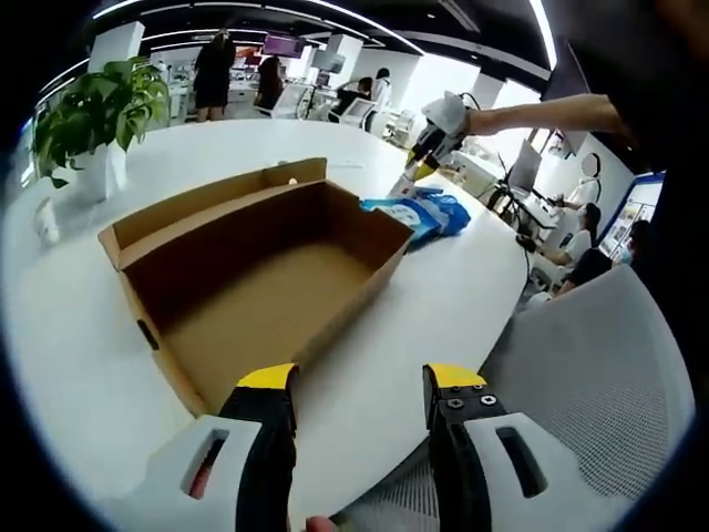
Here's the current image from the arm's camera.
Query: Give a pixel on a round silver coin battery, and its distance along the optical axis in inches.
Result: The camera can't see the round silver coin battery from here.
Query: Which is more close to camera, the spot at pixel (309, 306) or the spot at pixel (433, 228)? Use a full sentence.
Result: Between the spot at pixel (309, 306) and the spot at pixel (433, 228), the one closer to the camera is the spot at pixel (309, 306).
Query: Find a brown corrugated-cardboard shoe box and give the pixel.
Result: (266, 277)
